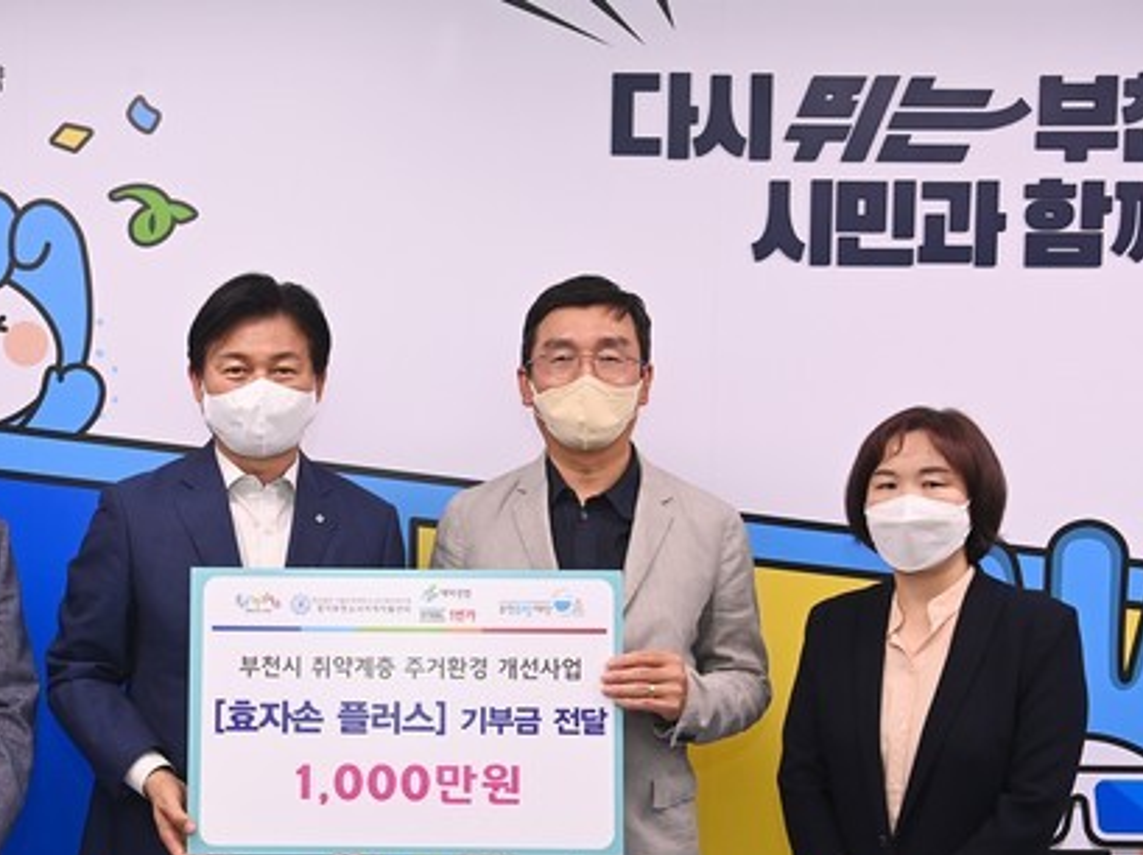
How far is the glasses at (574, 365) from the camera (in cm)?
219.0
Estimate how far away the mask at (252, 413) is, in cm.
216.0
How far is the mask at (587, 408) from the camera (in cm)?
217.0
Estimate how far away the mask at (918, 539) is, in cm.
213.0
